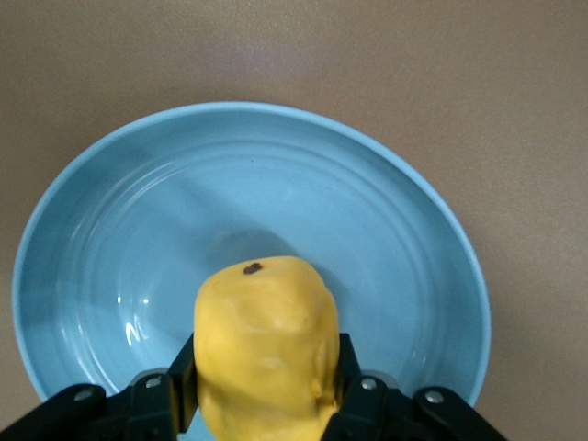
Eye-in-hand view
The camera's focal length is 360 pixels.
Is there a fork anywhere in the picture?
No, there's no fork.
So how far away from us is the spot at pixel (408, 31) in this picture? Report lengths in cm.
13.6 centimeters
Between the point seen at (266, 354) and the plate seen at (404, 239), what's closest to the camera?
The point seen at (266, 354)
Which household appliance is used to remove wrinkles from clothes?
An iron
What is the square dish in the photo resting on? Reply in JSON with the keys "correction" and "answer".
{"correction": "The dish is round, not square.", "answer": "a plain brownish surface"}
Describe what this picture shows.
A black gripper holds a lumpy yellow object with a dark spot over a round blue dish on a brownish surface.
